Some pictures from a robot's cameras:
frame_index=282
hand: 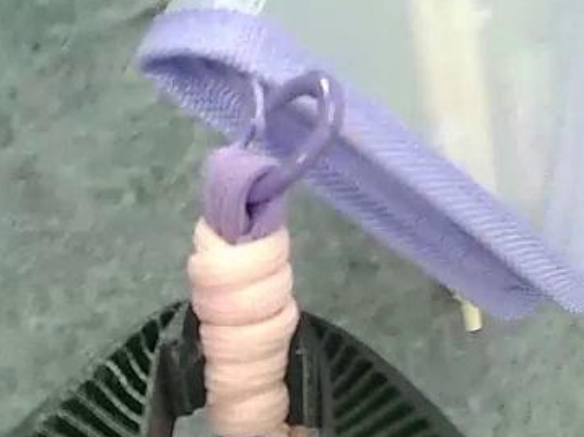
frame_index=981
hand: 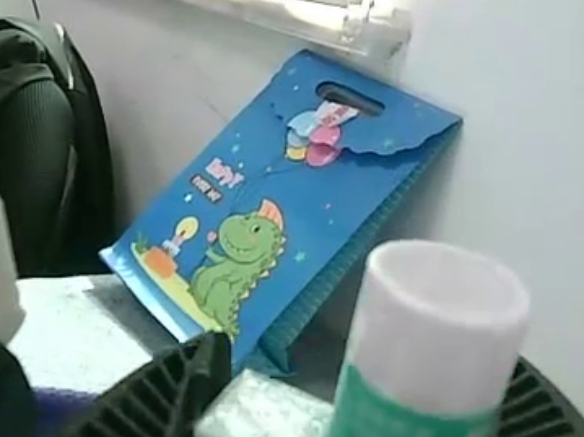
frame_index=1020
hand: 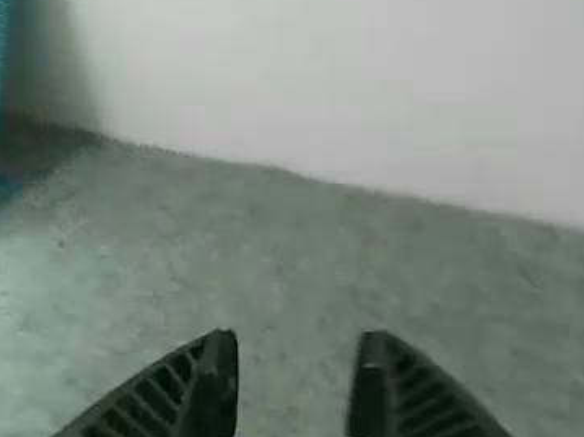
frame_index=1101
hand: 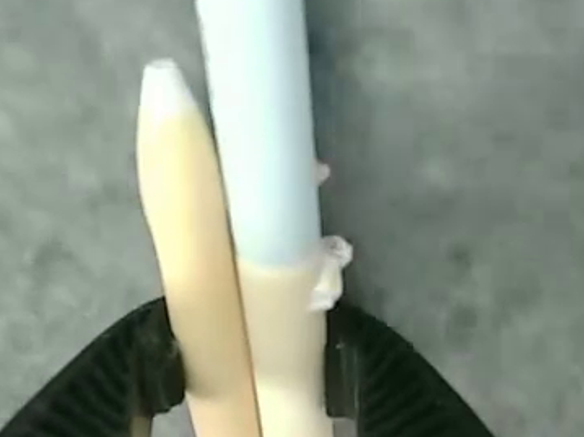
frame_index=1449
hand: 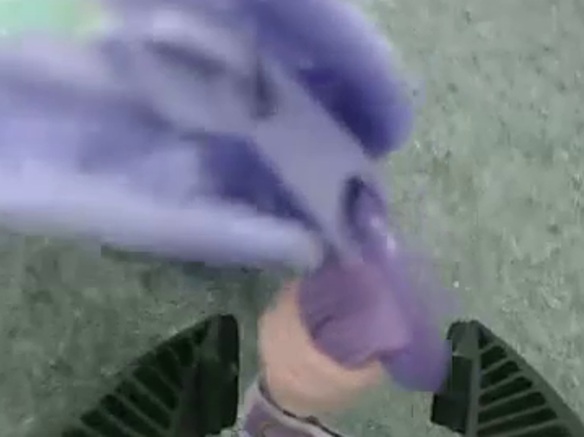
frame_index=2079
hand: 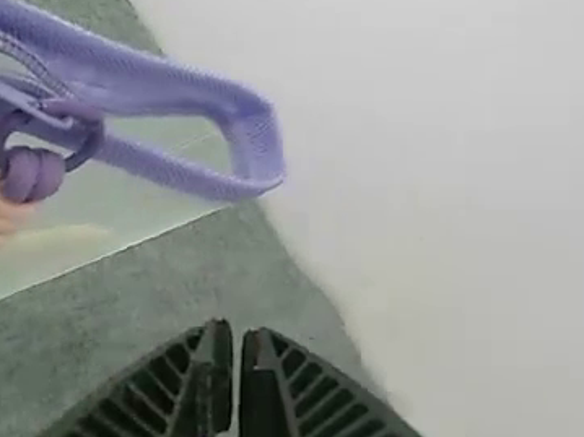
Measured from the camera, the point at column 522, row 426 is 57.6 centimeters away.
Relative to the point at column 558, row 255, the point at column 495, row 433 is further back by 8.2 centimeters.
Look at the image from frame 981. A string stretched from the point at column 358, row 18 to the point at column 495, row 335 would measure 53.8 centimeters.
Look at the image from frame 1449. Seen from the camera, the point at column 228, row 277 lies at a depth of 24.8 centimeters.
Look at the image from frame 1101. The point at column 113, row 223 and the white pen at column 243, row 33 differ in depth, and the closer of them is the white pen at column 243, row 33.
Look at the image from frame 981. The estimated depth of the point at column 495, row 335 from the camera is 8.8 centimeters.
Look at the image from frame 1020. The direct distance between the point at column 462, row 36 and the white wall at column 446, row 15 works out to 1.5 centimeters.
